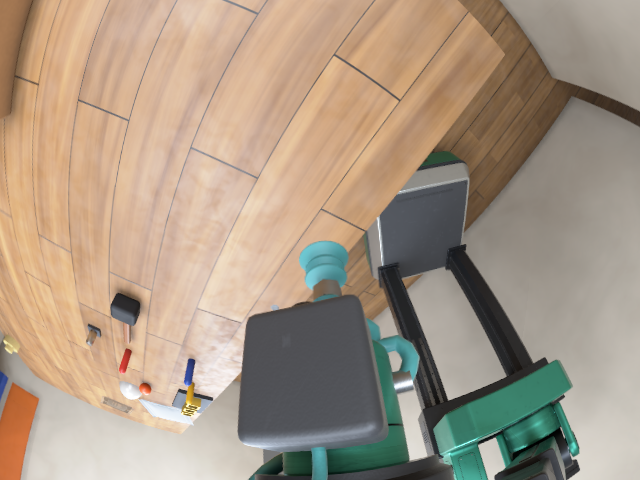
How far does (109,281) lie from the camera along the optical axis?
1.273 feet

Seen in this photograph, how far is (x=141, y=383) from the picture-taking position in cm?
66.3

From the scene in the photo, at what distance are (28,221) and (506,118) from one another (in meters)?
1.732

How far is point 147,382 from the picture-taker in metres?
0.672

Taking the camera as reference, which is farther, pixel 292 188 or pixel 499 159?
pixel 499 159

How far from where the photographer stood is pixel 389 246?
43.48 inches

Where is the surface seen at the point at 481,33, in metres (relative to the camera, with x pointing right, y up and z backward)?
(0.191, 0.244, -0.209)

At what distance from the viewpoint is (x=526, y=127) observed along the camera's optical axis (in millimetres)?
1036

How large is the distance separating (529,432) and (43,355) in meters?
1.642

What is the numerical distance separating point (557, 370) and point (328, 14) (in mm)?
794

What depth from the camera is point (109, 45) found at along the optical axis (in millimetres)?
177

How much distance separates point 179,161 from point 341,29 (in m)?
0.235

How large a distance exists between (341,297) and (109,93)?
34.6 cm

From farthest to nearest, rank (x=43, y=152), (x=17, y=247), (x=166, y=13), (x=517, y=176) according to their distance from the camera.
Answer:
(x=517, y=176), (x=17, y=247), (x=43, y=152), (x=166, y=13)

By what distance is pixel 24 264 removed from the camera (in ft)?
1.108

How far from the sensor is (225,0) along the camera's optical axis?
179mm

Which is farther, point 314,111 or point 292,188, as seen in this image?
point 292,188

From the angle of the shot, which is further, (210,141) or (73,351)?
(73,351)

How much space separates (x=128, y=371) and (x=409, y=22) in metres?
1.040

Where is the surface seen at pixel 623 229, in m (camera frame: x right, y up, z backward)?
(1.251, 0.043, -0.588)

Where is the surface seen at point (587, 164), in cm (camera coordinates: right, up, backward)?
(129.7, 36.6, -79.8)

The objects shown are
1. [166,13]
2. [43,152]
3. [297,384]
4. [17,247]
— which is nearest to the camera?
[297,384]

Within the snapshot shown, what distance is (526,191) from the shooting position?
1.118m
